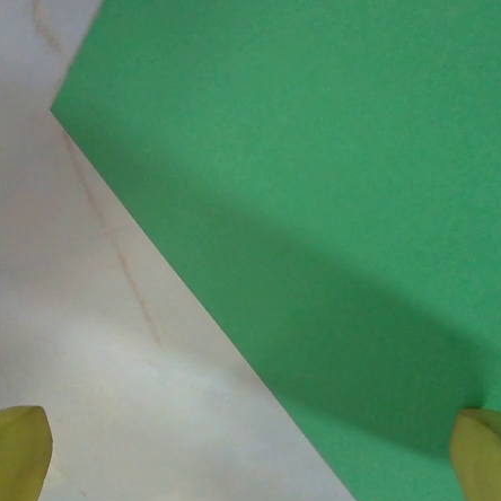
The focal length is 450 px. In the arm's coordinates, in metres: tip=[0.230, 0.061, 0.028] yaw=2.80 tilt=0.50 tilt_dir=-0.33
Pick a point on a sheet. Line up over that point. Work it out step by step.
Sheet: at (365, 202)
Where the gripper would land: (291, 377)
Offset right in the picture ≈ 0.013 m
Offset up in the picture ≈ 0.047 m
Picture right, in the arm's axes = (cos(yaw), sin(yaw)) = (cos(2.80), sin(2.80)) = (-0.942, 0.335)
Picture up, in the arm's axes = (-sin(yaw), cos(yaw)) = (-0.335, -0.942)
Move = offset right × picture right + offset up × picture up = 0.013 × (-0.942, 0.335) + 0.047 × (-0.335, -0.942) = (-0.028, -0.040) m
Goal = tip + move = (0.230, 0.061) + (-0.028, -0.040) = (0.202, 0.021) m
Distance to move = √((-0.028)² + (-0.040)²) = 0.049 m
Lined up to begin with (within 0.02 m)? 0.049 ≥ 0.02, so no
